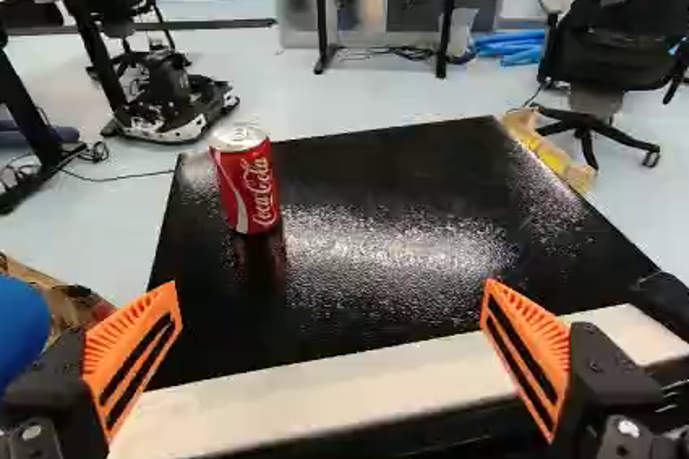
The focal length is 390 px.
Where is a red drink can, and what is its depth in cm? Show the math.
Pixel: (245, 177)
Edge pixels: (235, 127), (256, 232)
Apparent size = √((256 − 235)² + (232 − 127)²) = 107 px
True size ≈ 10.9 cm
Depth = focal length × true size ÷ apparent size = 390 × 10.9 ÷ 107 = 39.7 cm
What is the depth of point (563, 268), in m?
0.356
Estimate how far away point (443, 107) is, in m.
2.378
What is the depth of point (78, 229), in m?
1.642
